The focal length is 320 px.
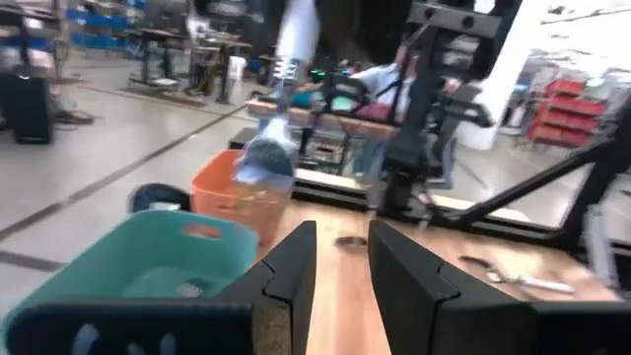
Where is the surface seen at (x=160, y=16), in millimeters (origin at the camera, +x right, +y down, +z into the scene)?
(-2580, -2689, 5189)

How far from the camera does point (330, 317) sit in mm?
378

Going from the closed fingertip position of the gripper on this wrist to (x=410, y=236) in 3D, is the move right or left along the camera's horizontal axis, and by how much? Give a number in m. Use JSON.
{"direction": "right", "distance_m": 0.165}

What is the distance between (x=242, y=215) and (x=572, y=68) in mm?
5926

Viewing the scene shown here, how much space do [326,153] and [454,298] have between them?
3.262m

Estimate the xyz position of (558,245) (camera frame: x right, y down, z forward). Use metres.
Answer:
(0.500, 0.134, 0.656)

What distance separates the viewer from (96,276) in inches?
11.88

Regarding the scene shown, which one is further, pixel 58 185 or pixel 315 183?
pixel 58 185

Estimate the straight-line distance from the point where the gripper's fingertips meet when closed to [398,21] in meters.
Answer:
0.127

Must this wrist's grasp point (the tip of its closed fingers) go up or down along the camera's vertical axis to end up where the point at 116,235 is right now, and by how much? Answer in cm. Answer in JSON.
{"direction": "down", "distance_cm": 3.8}

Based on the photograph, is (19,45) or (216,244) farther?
(19,45)

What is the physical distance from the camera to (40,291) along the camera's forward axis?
243 mm

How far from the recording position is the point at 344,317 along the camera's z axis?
0.382 metres

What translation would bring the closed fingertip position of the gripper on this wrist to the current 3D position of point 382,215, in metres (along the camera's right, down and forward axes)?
(0.121, 0.052, 0.540)

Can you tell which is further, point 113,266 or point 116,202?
point 116,202

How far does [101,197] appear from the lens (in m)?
2.144

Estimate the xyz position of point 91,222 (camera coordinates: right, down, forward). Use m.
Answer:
(-1.339, 0.249, 1.871)

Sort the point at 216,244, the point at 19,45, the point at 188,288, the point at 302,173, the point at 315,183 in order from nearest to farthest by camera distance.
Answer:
the point at 188,288, the point at 216,244, the point at 315,183, the point at 302,173, the point at 19,45

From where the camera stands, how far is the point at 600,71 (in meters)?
4.531

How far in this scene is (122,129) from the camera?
344.3cm

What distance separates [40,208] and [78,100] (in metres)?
2.817

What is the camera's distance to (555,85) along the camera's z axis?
15.658 feet

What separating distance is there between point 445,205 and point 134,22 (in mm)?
6138

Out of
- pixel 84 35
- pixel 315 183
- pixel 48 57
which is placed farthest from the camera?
pixel 84 35

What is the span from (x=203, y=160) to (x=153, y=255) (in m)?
2.903

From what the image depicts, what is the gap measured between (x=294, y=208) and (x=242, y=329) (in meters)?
0.589

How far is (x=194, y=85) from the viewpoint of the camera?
5.400m
